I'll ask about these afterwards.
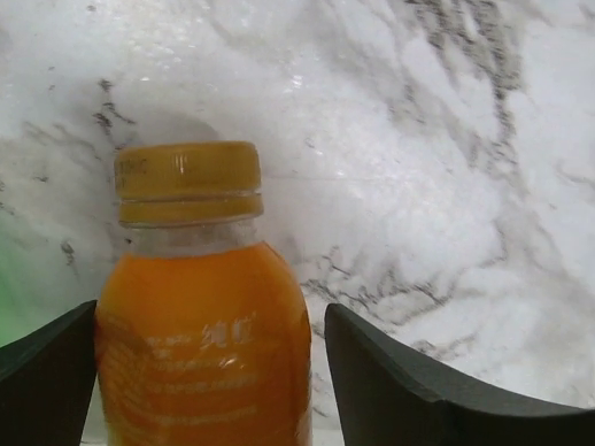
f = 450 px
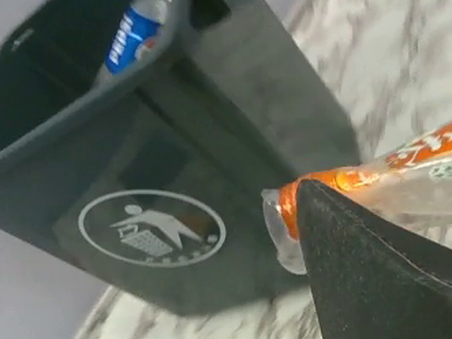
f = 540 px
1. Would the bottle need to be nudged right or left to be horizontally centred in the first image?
right
